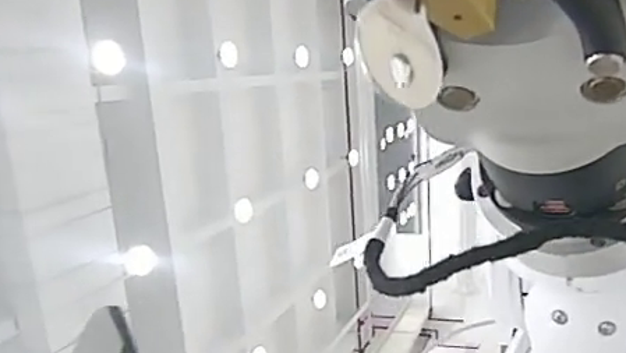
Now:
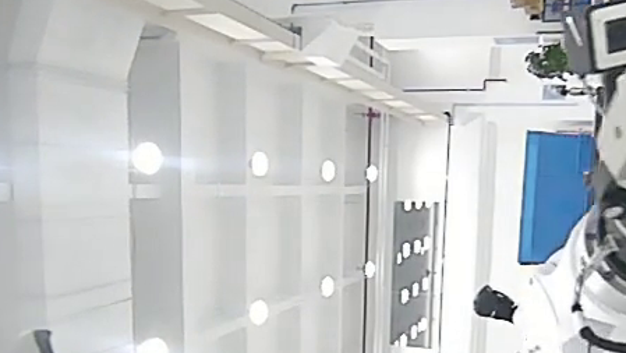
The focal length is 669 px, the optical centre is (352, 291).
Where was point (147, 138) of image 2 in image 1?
[105, 35]
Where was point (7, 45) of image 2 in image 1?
out of view
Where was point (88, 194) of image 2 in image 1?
[50, 102]
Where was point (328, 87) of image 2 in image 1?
out of view
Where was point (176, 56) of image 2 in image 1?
out of view
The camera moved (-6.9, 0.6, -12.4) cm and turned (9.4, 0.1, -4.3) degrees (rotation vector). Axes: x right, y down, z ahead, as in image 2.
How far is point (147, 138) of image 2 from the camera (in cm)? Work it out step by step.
Same point in image 1: (105, 35)
Lens distortion: too large to triangulate
Depth by eye ≈ 459.4 cm
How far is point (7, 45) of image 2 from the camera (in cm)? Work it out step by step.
Same point in image 1: out of view, so can't triangulate
Depth by eye ≈ 343.4 cm
